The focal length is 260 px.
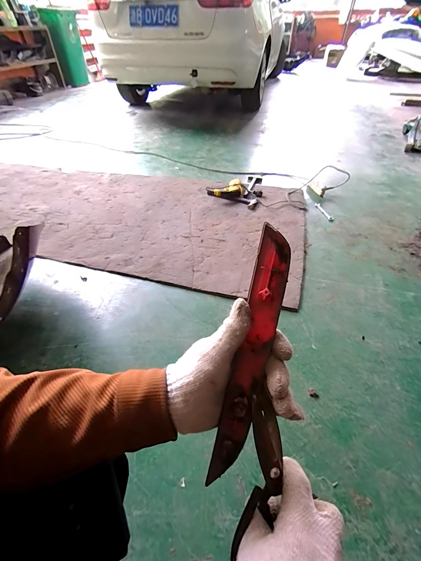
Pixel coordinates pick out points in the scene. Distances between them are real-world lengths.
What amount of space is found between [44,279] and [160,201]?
80.5 cm

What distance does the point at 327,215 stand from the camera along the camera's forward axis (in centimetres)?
148.4

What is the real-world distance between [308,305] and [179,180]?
1303 millimetres

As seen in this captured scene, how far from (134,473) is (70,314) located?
0.615m

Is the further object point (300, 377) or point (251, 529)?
point (300, 377)

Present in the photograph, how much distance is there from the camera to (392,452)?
67.2 cm

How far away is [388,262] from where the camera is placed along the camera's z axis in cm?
119.2

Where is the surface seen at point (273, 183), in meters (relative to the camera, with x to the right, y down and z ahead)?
(0.432, -0.664, 1.766)

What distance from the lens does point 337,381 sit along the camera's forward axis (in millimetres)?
803

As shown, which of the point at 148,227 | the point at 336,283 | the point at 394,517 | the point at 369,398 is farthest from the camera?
the point at 148,227

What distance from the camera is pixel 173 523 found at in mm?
582

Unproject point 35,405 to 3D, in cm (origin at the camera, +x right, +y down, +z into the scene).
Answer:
(-18.3, 13.1, 27.1)

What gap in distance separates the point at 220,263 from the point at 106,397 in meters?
0.925

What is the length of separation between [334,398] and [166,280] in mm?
753

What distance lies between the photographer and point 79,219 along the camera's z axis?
1.492 m

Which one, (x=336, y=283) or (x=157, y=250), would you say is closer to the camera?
(x=336, y=283)

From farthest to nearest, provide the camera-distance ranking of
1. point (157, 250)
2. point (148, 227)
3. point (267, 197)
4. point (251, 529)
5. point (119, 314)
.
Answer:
1. point (267, 197)
2. point (148, 227)
3. point (157, 250)
4. point (119, 314)
5. point (251, 529)

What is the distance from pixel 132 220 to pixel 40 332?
30.62 inches

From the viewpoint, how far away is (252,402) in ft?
0.952

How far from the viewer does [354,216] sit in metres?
1.473

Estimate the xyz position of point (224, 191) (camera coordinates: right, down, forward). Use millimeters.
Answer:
(87, -551, 1609)

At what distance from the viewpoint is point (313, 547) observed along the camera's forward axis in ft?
0.745

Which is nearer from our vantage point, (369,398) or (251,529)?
(251,529)
